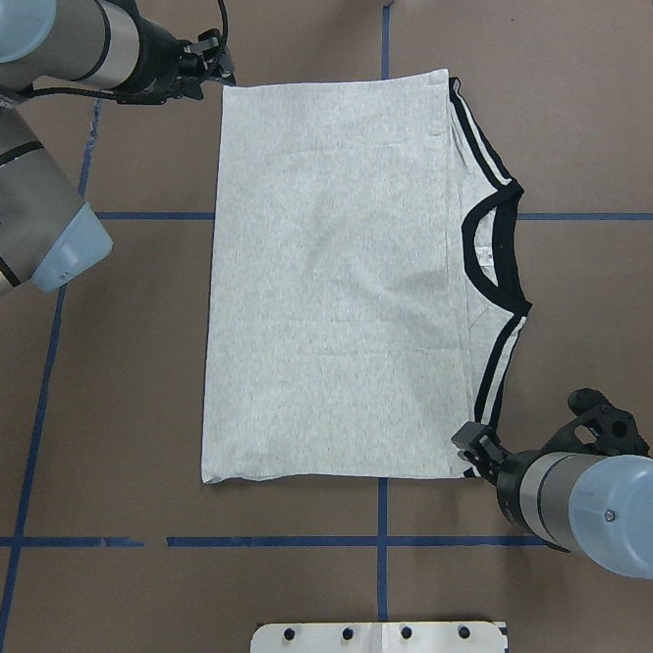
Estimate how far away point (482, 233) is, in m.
0.887
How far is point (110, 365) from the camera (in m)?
0.824
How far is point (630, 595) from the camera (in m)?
0.739
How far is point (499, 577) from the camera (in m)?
0.745
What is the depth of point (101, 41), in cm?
56.8
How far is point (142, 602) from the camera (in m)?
0.732
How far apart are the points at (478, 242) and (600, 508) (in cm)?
48.6
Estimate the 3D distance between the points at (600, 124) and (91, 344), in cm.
72.5
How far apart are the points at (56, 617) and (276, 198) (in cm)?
53.7
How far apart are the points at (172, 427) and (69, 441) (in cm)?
11.8
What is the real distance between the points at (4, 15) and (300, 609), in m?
0.611
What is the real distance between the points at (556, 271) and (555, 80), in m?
0.297
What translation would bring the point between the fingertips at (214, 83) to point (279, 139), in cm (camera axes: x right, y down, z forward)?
5.4, 3.7, 12.3
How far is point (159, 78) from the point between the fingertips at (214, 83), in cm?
15.3
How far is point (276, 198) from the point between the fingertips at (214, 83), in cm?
16.3
